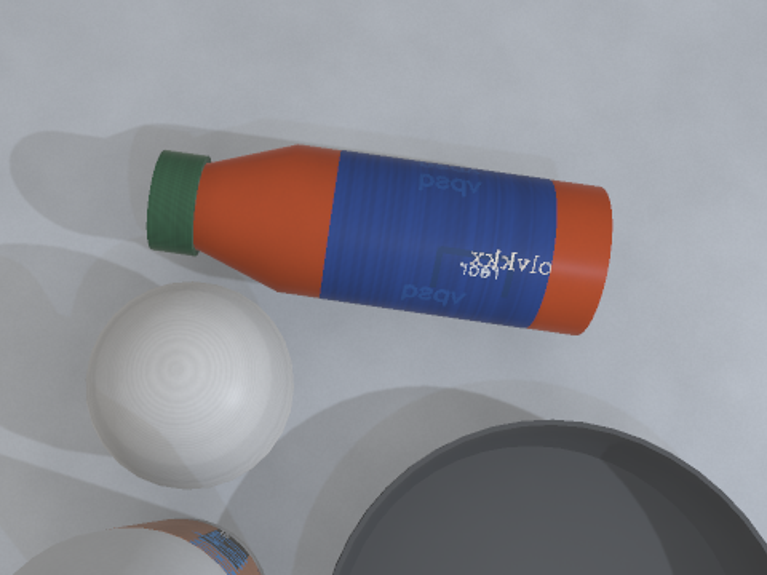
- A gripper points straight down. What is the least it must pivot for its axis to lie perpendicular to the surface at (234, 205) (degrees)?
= 23
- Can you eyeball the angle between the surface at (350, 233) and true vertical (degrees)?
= 68
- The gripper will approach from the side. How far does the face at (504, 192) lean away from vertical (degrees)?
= 62
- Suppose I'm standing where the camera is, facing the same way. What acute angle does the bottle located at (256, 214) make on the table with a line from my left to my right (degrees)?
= 7
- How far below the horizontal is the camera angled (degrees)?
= 76
